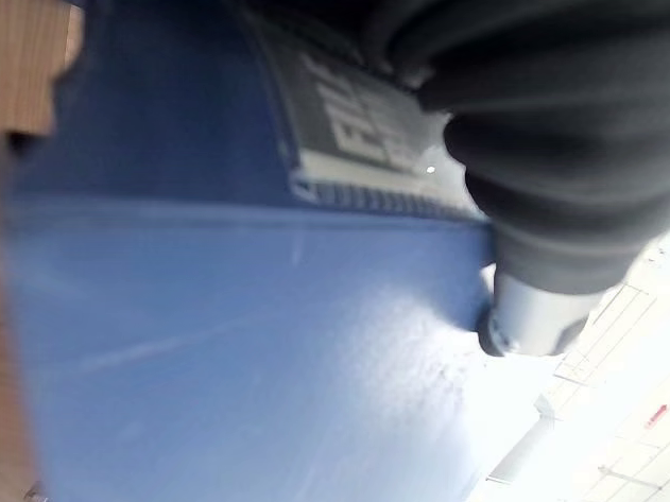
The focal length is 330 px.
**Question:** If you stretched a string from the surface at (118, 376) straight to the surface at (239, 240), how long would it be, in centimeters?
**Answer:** 2.8 cm.

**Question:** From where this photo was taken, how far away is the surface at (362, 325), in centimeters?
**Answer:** 8.9 cm.

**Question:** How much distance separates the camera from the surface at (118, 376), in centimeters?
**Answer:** 5.1 cm.

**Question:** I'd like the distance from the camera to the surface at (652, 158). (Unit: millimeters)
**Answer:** 92 mm.

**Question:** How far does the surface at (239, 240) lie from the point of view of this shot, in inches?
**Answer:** 2.4 in.

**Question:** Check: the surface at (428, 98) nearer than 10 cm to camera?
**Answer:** Yes.

